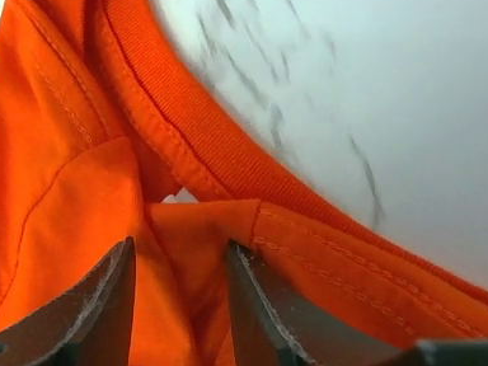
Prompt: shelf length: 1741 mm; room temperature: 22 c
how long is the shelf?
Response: the shelf is 1741 mm long.

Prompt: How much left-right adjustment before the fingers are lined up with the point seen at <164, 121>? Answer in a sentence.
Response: Relative to the jaws, the side-to-side position of the point seen at <164, 121> is 5 millimetres left.

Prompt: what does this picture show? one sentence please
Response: a close-up of a bright orange piece of fabric with stitched seams on a white, grey-veined surface, with two dark gripper fingers at the bottom.

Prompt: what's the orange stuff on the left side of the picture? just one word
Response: fabric

